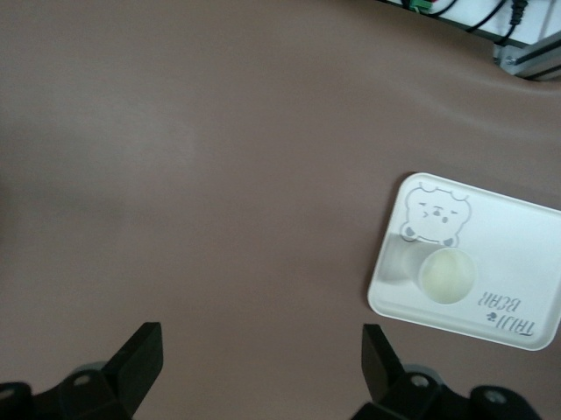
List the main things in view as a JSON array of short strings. ["white tray", "pale round object", "brown surface", "two black gripper fingers", "black cables", "metal frame piece"]
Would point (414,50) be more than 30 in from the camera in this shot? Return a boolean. false
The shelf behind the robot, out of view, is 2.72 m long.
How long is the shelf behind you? The shelf behind me is 2.72 m long.
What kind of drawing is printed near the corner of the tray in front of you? A cartoon bear
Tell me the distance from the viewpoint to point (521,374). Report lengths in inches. approx. 21 in
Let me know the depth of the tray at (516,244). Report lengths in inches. approx. 20 in
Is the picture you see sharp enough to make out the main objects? Yes, reasonably sharp
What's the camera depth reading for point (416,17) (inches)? approx. 19 in
